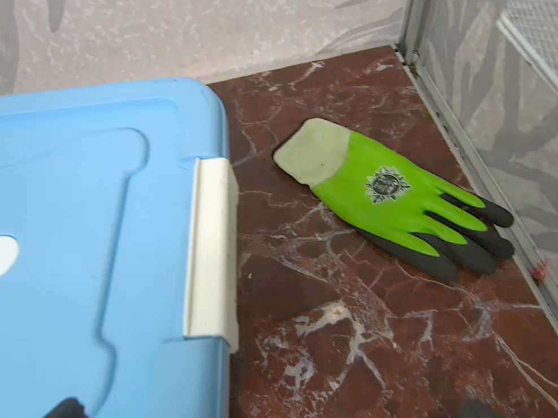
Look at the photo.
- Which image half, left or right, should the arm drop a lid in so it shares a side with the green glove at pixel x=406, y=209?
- right
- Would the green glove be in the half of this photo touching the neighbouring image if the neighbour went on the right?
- yes
